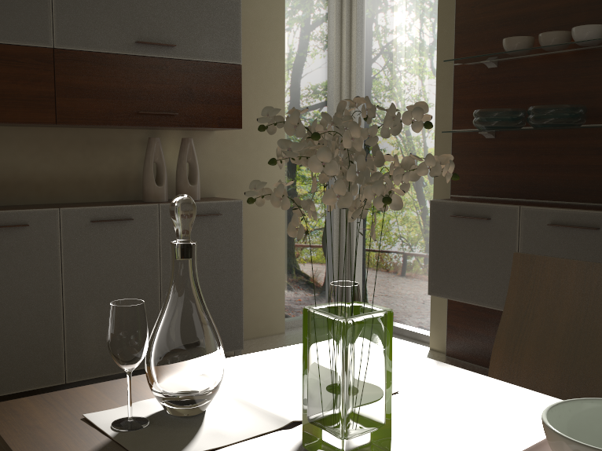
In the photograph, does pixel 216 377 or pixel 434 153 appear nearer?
pixel 216 377

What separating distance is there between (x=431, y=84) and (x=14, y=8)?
104 inches

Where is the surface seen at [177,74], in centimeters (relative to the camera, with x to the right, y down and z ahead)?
(-72, -88, 403)

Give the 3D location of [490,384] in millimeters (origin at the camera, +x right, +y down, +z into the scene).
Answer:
(419, 353, 1557)

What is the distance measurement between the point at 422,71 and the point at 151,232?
2148 mm

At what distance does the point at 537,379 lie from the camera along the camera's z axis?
189cm

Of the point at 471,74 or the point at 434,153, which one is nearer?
the point at 471,74

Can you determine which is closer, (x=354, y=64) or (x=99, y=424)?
(x=99, y=424)

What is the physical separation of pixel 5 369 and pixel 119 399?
246 centimetres

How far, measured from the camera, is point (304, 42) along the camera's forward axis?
202 inches

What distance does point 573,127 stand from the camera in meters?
3.46

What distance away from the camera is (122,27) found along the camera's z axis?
381 cm

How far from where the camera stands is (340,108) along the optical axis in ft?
3.90

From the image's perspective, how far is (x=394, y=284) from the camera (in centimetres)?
510

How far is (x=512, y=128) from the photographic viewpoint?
12.5 ft

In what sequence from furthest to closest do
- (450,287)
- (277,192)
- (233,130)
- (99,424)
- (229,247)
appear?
(233,130) > (229,247) > (450,287) > (99,424) > (277,192)

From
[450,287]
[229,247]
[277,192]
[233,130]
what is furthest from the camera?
[233,130]

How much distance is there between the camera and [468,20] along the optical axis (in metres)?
4.25

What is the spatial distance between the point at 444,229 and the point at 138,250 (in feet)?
5.78

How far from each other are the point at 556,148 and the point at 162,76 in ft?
7.30

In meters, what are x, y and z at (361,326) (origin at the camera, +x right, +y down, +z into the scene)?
(0.10, 0.16, 1.12)

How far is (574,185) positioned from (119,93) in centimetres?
251

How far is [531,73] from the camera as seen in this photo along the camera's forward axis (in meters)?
3.92
